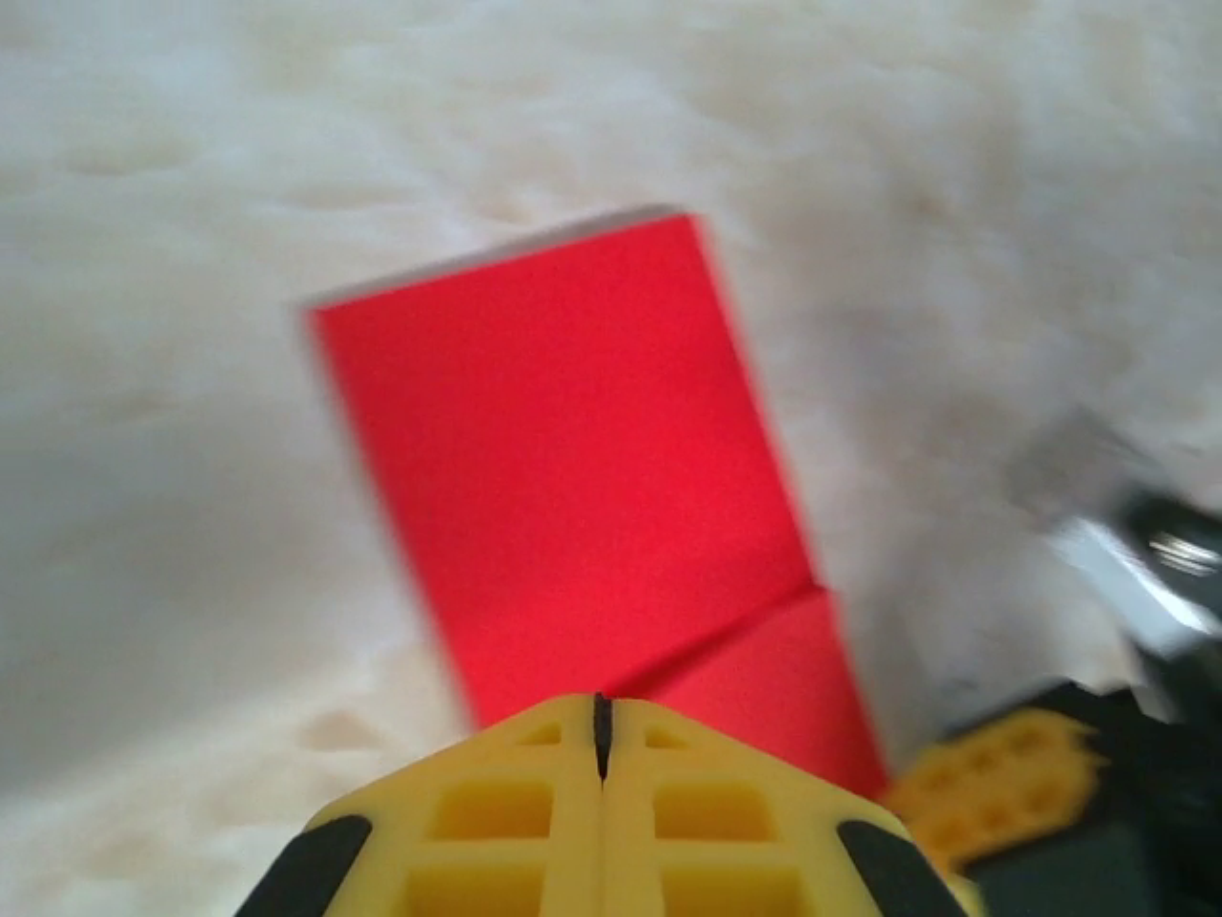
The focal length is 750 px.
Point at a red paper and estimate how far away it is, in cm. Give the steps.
Pixel: (548, 402)
Endpoints: (500, 262), (640, 675)
Apparent span = √((640 - 500)² + (675 - 262)²) = 436 px
Actual span ≈ 9.9 cm
Distance from the camera = focal length · actual span / apparent span = 750 · 9.9 / 436 = 17.0 cm
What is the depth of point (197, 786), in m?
0.13
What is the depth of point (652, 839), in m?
0.06
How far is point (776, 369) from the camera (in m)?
0.20
